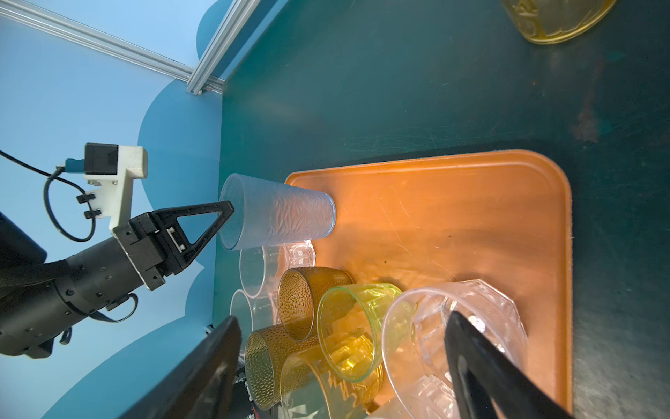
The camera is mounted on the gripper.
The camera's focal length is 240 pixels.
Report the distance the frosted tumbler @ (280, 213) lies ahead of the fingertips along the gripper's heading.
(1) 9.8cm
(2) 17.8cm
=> (2)
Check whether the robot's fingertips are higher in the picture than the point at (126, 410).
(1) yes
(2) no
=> (1)
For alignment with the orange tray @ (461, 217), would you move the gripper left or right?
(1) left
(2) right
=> (2)
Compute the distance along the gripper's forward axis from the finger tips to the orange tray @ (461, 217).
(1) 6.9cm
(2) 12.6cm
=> (2)
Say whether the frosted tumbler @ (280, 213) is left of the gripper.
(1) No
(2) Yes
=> (2)
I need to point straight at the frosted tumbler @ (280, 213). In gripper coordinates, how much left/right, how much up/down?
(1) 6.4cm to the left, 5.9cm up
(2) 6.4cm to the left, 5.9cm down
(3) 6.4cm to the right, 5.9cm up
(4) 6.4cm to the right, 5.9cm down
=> (2)
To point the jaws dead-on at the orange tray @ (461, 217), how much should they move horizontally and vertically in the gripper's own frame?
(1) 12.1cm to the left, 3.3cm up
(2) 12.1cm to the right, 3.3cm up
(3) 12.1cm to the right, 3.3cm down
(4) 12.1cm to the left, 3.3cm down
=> (3)
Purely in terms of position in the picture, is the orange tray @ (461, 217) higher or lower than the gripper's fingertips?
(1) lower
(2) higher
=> (2)
